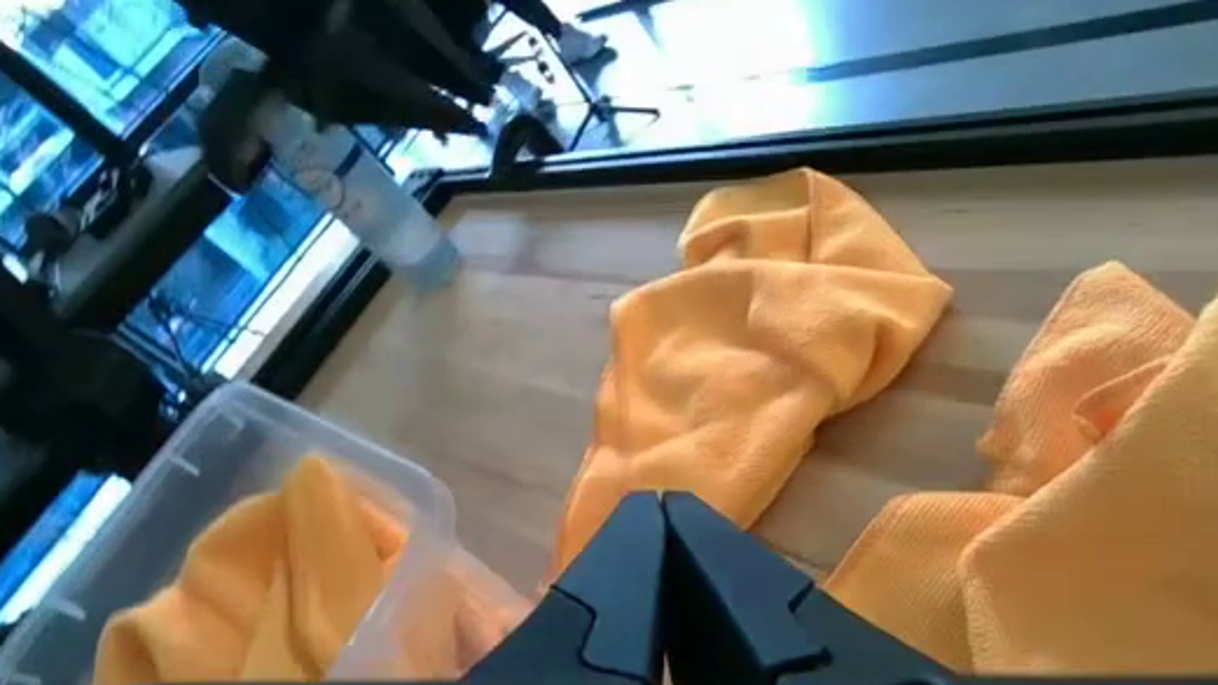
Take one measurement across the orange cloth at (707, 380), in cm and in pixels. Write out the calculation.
Physical size ≈ 23.2 cm
Endpoints: (561, 530), (874, 211)
Size in the image = √((874 − 561)² + (530 − 211)²) = 447 px
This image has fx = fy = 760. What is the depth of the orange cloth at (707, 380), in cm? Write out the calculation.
Distance = focal length × physical size / size in the image = 760 × 23.2 / 447 = 39.4 cm
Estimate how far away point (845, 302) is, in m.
0.339
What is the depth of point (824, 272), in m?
0.360
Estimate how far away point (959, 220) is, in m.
0.378
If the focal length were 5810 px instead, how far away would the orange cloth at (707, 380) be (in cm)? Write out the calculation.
Distance = focal length × physical size / size in the image = 5810 × 23.2 / 447 = 301.5 cm
